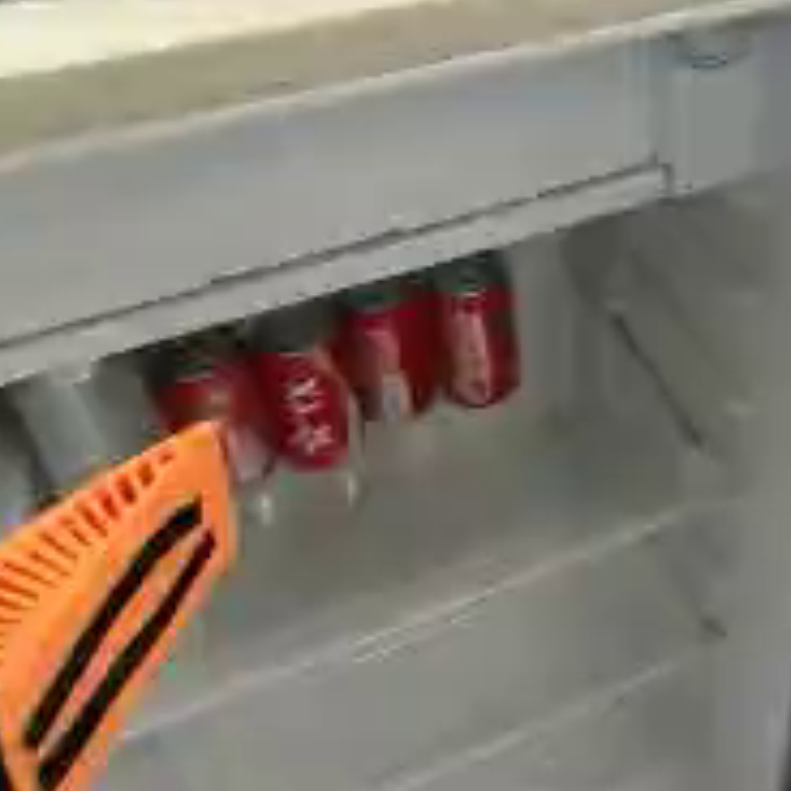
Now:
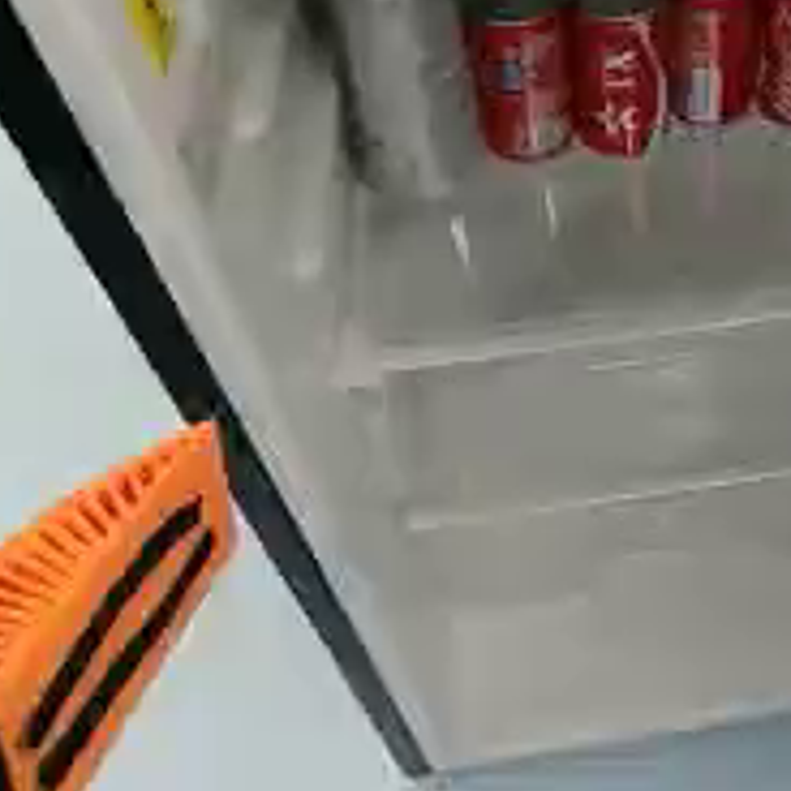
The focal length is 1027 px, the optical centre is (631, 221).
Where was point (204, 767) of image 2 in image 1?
out of view
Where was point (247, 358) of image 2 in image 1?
out of view
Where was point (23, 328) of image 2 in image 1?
out of view
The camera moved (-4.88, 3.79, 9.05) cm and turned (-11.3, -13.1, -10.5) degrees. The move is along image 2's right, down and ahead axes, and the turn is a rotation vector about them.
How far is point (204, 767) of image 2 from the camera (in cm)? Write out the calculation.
Match in image 1: out of view, so can't triangulate
Estimated depth ≈ 74.8 cm
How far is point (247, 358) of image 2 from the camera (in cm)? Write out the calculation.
Match in image 1: out of view, so can't triangulate
Estimated depth ≈ 38.4 cm
